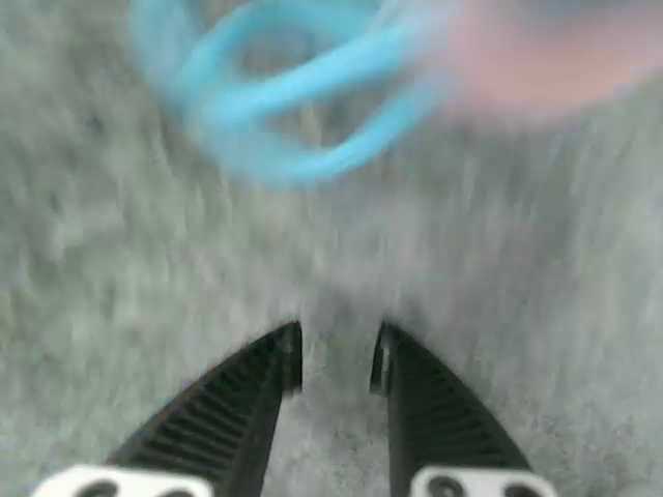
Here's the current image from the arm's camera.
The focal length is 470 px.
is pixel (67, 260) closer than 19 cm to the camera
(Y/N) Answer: Y
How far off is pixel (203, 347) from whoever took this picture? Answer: roughly 14.4 cm
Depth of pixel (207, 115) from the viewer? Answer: roughly 14.6 cm
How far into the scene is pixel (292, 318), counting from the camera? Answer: roughly 15.0 cm
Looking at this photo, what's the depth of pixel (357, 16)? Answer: roughly 15.4 cm
